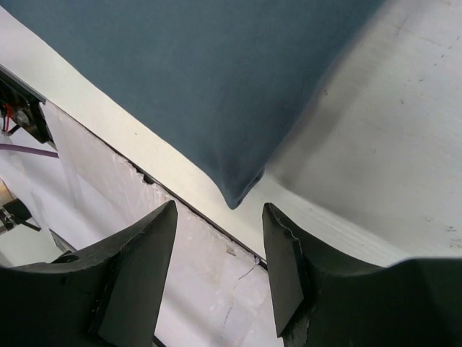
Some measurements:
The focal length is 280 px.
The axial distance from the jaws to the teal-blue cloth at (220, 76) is 1.6 in.
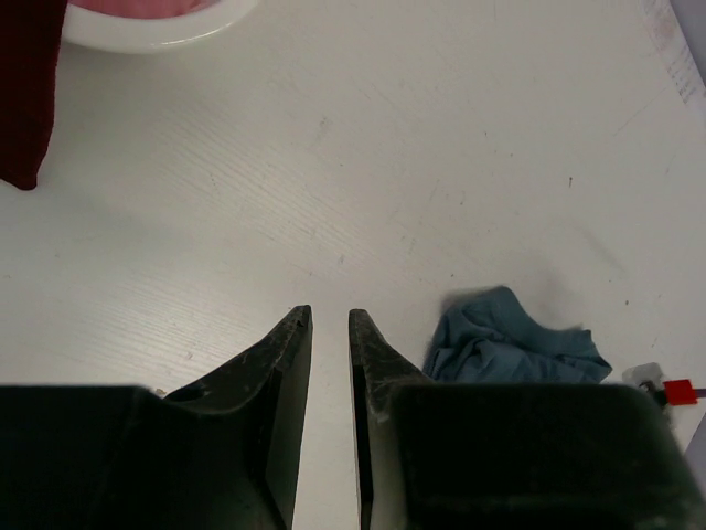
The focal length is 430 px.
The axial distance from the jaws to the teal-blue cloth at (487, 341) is 4.5 in.
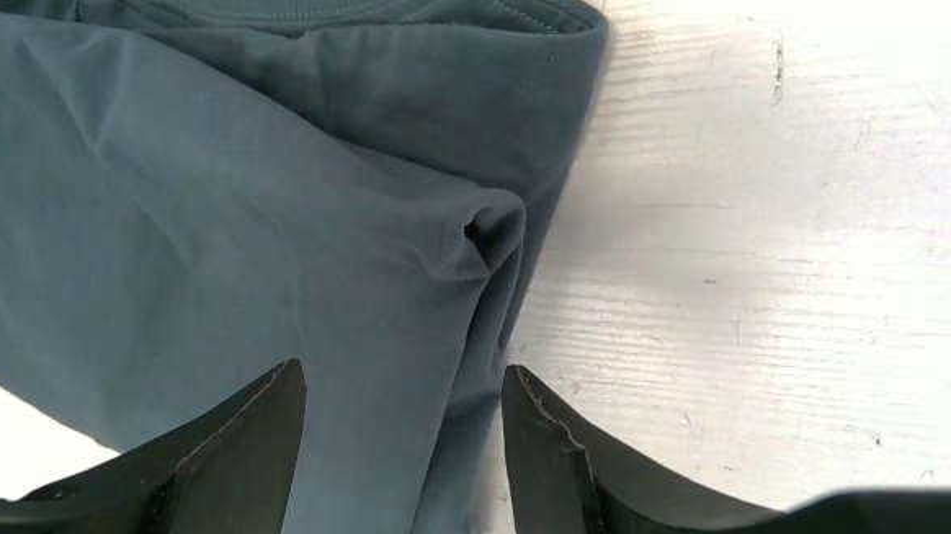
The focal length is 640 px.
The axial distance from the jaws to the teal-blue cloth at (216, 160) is 3.6 in.
